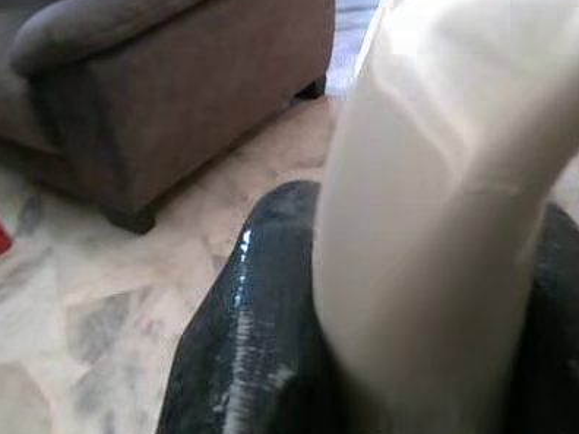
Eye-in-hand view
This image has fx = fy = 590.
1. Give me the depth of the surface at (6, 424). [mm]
1049 mm
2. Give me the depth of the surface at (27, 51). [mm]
1141 mm
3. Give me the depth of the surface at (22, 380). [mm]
1123 mm
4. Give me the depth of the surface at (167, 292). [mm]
1247 mm
